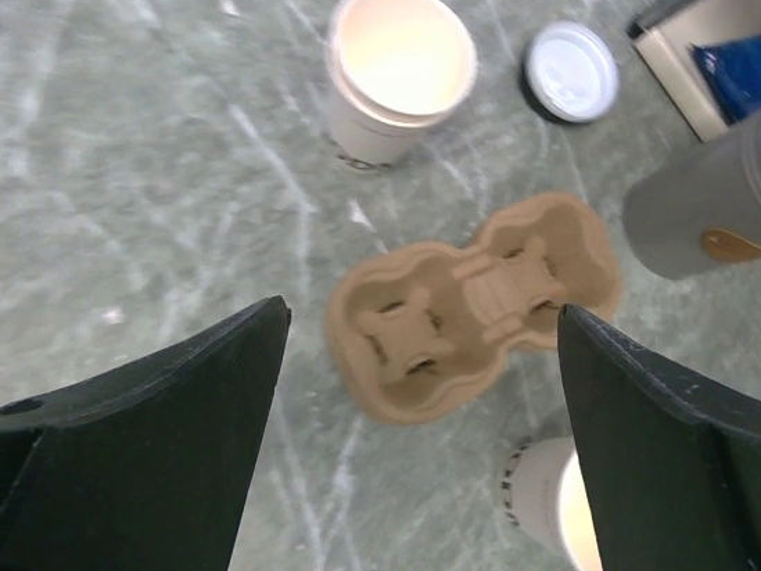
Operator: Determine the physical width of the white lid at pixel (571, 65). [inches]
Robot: 3.6in
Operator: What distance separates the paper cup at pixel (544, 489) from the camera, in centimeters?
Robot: 31.8cm
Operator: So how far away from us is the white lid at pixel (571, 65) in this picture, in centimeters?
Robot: 50.7cm
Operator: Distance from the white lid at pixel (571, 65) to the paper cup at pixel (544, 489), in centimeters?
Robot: 37.2cm
